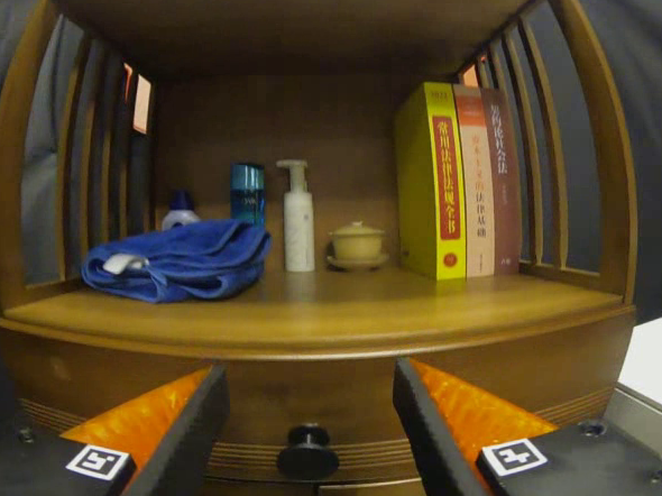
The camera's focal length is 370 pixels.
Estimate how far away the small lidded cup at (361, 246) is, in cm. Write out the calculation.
Actual size ~ 7.8 cm
Endpoints: (329, 246), (384, 246)
Size in the image = 384 - 329 = 55 px
Distance from the camera = focal length * actual size / size in the image = 370 * 7.8 / 55 = 52.5 cm
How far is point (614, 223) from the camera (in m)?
0.242
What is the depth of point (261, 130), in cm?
60.4
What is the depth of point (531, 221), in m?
0.403
